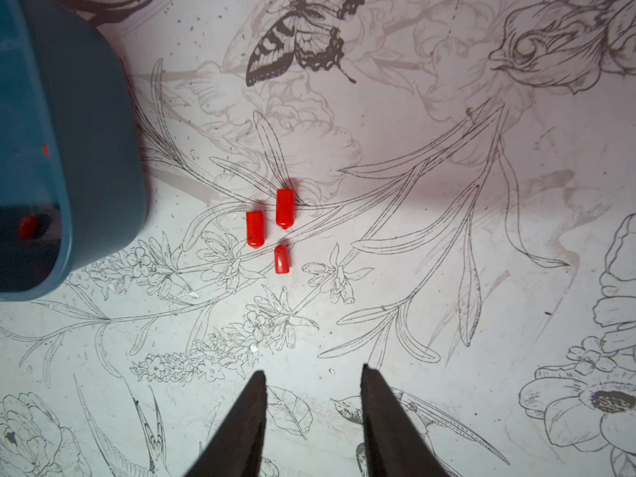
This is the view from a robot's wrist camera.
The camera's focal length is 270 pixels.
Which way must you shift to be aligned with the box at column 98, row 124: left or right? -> From what I can see, left.
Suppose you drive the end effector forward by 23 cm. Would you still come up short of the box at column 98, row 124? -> No.
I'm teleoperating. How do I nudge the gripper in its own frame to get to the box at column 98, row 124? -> The gripper should go 12.1 cm to the left, 7.2 cm up and 9.3 cm forward.
